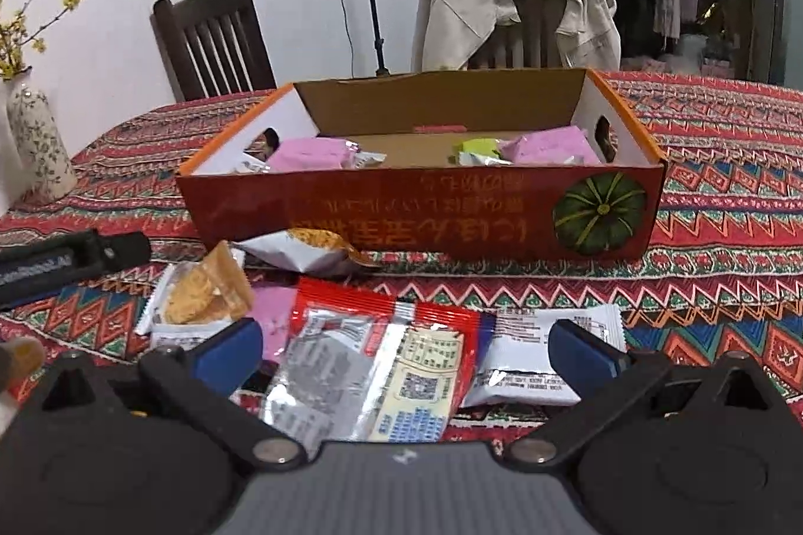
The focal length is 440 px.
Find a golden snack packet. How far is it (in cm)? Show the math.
Location: (299, 249)
Endpoints: (304, 273), (308, 228)
Span in the image = √((308 − 304)² + (273 − 228)²) = 45 px
Real span ≈ 2.6 cm
Distance from the camera = focal length × real span / span in the image = 440 × 2.6 / 45 = 25.4 cm
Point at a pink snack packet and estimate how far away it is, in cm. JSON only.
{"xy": [554, 146], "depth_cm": 30.7}
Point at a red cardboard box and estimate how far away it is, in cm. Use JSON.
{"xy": [420, 201], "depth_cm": 25.8}
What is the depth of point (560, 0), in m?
1.02
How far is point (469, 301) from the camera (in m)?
0.25
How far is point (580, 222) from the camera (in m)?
0.25
